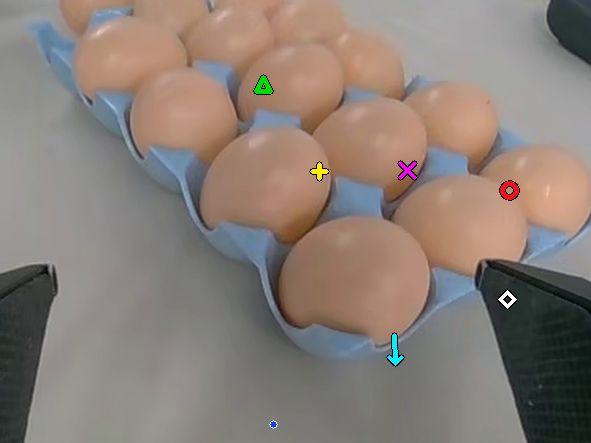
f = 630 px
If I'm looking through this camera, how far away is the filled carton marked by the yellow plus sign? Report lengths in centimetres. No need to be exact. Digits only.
21
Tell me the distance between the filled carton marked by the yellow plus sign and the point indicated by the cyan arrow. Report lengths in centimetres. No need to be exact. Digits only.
7
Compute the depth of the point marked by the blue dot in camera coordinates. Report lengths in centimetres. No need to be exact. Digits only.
17
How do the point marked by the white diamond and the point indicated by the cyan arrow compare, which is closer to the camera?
point marked by the white diamond
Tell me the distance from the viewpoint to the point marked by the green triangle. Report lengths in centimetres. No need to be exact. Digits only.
26
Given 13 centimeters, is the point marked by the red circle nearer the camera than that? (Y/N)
N
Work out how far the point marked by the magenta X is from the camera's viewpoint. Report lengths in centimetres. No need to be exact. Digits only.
23
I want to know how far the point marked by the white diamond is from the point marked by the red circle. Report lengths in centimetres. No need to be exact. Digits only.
14
